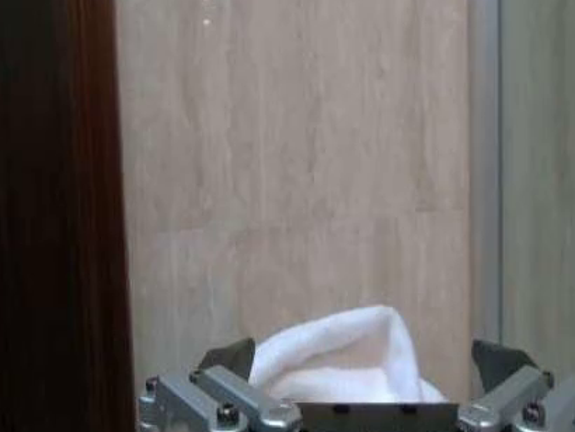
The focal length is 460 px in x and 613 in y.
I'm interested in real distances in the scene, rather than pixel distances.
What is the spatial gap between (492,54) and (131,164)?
1.700 feet

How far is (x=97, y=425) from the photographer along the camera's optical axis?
61.0 cm

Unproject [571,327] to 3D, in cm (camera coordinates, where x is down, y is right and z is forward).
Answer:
(10.1, 34.3, 51.6)

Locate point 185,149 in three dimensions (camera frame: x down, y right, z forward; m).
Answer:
(-0.067, -0.133, 0.629)

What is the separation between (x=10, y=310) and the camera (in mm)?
710

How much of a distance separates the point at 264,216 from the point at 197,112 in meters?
0.138

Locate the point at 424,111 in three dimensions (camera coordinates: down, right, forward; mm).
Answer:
(-119, 208, 671)

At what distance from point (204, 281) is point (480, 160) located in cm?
42.1

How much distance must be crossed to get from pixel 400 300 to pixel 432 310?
55 millimetres

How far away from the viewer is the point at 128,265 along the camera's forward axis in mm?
624

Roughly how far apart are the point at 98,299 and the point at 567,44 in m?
0.616

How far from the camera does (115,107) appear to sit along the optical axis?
59.6cm

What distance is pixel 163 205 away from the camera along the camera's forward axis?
63.0 cm

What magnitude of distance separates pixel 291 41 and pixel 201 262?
0.855 feet

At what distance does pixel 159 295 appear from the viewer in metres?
0.637

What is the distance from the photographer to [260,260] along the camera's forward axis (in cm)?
65.2

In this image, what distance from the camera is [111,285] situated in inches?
23.68

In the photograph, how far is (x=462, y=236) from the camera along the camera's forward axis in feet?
2.260
